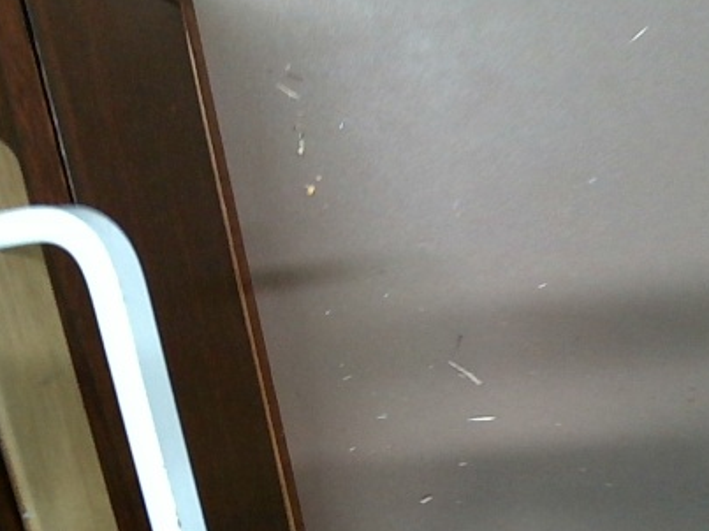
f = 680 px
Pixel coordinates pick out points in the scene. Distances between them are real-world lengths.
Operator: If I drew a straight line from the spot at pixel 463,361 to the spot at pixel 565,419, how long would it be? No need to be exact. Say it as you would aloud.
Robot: fifty millimetres
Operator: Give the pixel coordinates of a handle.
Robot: 134,428
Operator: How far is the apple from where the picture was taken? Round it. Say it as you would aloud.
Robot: not in view
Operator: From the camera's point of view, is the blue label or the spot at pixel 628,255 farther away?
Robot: can't see any blue label
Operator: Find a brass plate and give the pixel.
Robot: 20,428
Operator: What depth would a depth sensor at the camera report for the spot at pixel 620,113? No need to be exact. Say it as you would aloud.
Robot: two hundred sixty-six millimetres
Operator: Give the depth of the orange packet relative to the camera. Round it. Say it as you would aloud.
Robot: no orange packet in this image
